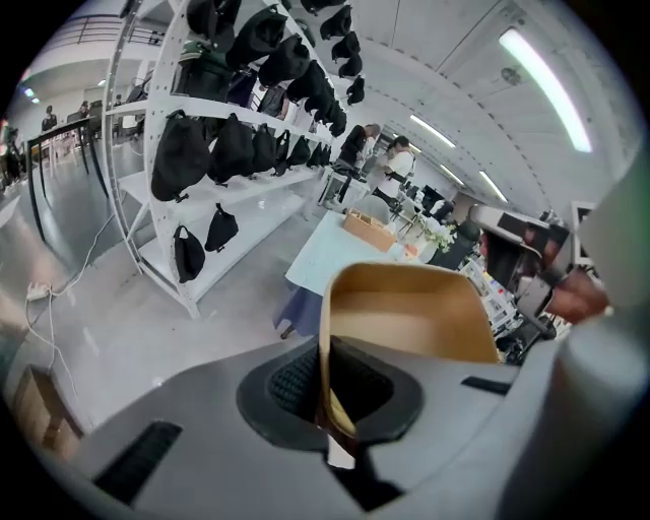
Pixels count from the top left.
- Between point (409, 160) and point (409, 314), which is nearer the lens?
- Point (409, 314).
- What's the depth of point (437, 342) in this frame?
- Around 14.5 cm.
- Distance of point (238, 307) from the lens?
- Around 93.3 cm.
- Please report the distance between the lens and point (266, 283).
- Around 115.8 cm.
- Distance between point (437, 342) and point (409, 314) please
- Around 5.4 cm.
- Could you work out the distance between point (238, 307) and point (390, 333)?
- Around 103.9 cm.
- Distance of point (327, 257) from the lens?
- Around 59.7 cm.
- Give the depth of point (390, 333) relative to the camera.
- Around 14.7 cm.
